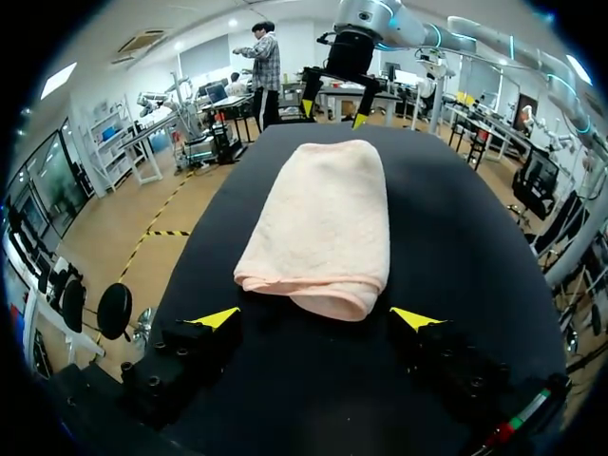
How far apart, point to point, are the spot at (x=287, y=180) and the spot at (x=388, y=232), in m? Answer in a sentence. distance from the spot at (x=287, y=180) to the spot at (x=388, y=232) is roughly 0.184 metres
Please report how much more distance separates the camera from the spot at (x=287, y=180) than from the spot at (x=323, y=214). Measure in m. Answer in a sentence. The camera's distance to the spot at (x=287, y=180) is greater than its distance to the spot at (x=323, y=214) by 0.061 metres.
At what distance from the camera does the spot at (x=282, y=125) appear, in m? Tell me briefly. The spot at (x=282, y=125) is at a depth of 0.657 metres.
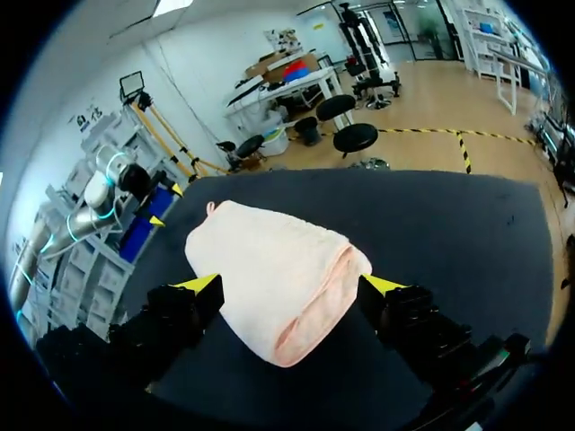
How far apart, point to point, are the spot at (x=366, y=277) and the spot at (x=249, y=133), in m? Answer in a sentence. distance from the spot at (x=366, y=277) to the spot at (x=249, y=133) is roughly 2.853 metres
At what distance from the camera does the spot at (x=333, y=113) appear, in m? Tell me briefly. The spot at (x=333, y=113) is at a depth of 1.150 metres.
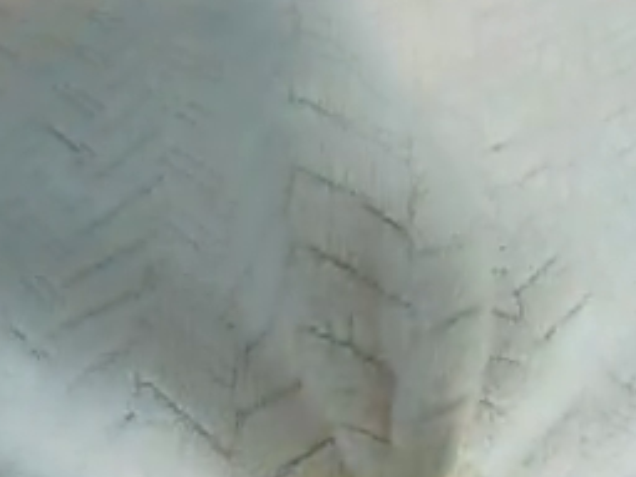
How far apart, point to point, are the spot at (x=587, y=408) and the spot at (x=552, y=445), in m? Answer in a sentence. distance from the spot at (x=587, y=408) to the spot at (x=552, y=445) is roughly 0.017 metres
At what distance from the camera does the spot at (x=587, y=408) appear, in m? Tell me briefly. The spot at (x=587, y=408) is at a depth of 0.146 metres.
